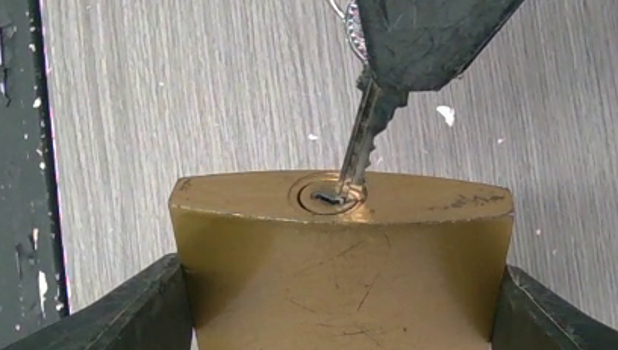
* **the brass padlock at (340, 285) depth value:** 12.9 centimeters.
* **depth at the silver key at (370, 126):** 12.1 centimeters.
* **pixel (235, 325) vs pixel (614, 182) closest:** Pixel (235, 325).
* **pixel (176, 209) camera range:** 12.8 centimeters.
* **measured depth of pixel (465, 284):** 12.9 centimeters.
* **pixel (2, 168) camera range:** 33.4 centimeters.
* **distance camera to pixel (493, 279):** 13.1 centimeters.
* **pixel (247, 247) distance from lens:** 12.8 centimeters.
